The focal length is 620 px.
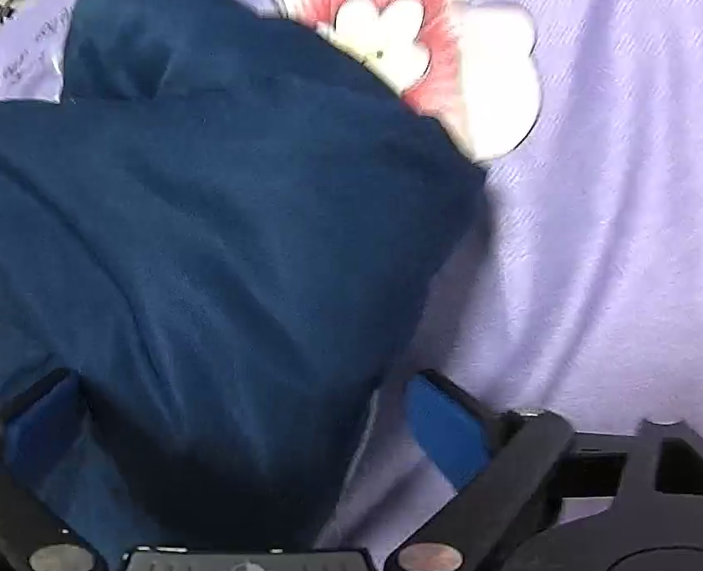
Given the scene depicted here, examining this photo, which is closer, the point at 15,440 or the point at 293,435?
the point at 15,440

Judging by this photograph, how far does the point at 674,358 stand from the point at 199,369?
4.96 inches

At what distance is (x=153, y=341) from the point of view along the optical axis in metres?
0.142

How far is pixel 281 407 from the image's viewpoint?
0.140 m

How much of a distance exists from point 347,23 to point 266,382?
14.4 cm

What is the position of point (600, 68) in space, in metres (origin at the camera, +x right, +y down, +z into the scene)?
(0.076, -0.062, 0.166)

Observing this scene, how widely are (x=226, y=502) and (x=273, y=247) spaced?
0.063m

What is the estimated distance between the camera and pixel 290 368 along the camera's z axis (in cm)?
14.0

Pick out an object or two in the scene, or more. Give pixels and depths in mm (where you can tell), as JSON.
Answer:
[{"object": "bed", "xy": [685, 104]}, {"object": "navy garment", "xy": [175, 221], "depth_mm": 152}]

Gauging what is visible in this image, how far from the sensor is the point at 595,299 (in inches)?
6.55

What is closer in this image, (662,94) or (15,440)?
(15,440)

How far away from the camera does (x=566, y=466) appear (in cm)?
8.9

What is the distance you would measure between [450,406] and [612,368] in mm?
70

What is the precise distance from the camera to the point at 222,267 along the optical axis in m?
0.146

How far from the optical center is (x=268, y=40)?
182 millimetres

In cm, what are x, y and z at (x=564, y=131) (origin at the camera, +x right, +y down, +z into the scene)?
(6.4, -4.4, 17.2)

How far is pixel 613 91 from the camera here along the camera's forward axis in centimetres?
16.4

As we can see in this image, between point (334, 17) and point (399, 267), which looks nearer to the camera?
point (399, 267)
